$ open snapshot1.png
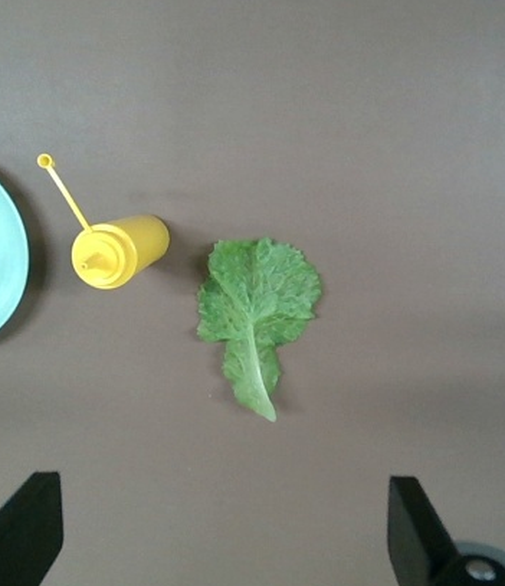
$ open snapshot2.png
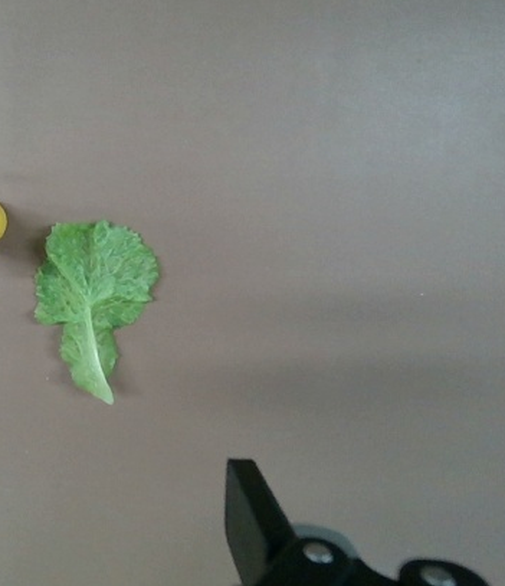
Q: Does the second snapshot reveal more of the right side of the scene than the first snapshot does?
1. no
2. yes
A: 2. yes
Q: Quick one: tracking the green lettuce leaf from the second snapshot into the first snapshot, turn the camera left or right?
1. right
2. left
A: 1. right
